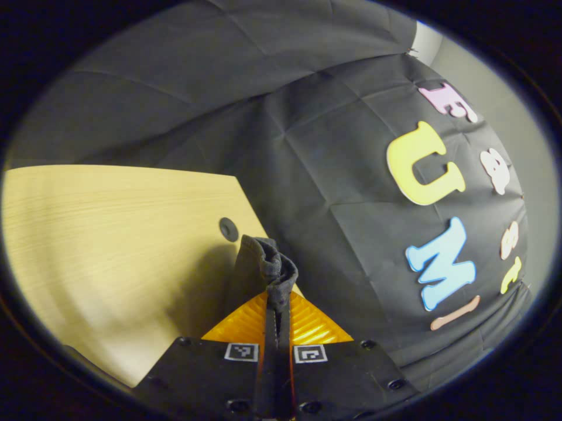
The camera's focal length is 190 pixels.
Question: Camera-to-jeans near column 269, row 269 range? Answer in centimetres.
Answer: Maybe 13.8 cm.

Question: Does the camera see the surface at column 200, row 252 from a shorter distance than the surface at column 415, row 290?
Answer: Yes

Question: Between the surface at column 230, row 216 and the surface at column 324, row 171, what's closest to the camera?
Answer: The surface at column 230, row 216 is in front.

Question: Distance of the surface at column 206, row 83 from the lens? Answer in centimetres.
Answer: It's roughly 55.7 cm from the lens.

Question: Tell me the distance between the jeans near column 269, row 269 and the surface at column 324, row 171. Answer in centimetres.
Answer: About 68.3 cm.

